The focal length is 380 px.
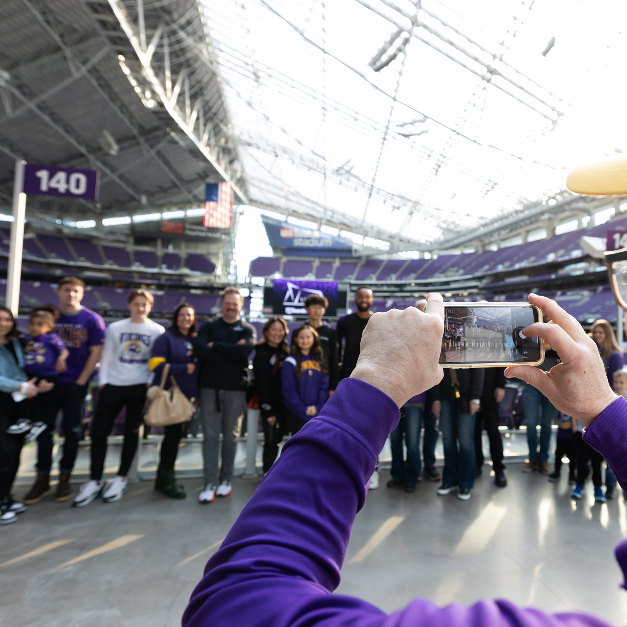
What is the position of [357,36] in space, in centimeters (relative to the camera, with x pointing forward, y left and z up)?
(1008, -118, 748)

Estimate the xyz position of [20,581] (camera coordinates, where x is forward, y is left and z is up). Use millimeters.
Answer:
(2292, 1693, -1546)

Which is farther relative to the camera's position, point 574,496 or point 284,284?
point 284,284

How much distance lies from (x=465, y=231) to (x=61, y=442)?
21.8 metres

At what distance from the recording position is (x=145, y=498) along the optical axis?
3372 mm

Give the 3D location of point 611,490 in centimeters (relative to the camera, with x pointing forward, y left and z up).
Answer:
(344, -270, -160)

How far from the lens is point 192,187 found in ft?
78.5

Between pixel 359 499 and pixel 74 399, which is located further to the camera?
pixel 74 399

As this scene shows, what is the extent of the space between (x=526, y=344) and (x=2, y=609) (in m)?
2.82

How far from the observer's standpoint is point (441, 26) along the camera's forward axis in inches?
344

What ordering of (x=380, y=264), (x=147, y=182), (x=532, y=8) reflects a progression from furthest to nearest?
1. (x=380, y=264)
2. (x=147, y=182)
3. (x=532, y=8)

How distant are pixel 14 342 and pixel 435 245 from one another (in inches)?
982

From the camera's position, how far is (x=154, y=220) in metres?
26.2

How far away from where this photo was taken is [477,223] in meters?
20.4

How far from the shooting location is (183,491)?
11.4ft

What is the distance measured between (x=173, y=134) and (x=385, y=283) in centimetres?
1745

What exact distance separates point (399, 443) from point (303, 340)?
140cm

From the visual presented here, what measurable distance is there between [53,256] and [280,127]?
716 inches

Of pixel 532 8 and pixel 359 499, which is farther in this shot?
pixel 532 8

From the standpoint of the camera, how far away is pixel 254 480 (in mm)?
3845

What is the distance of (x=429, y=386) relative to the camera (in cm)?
73

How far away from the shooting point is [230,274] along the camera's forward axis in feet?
91.4

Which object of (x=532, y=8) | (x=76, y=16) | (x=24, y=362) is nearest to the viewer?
(x=24, y=362)
